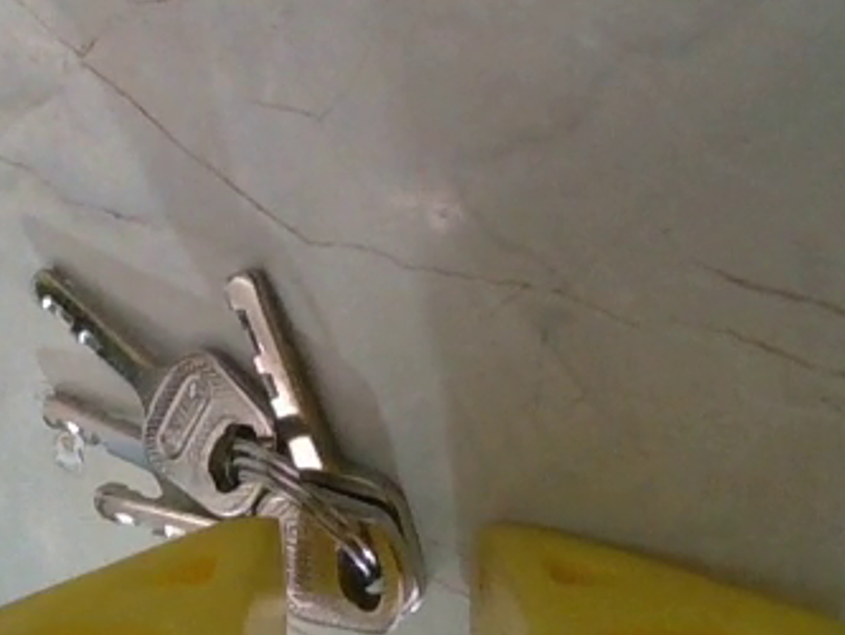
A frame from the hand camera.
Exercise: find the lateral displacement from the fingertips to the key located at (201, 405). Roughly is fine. 0.02 m left
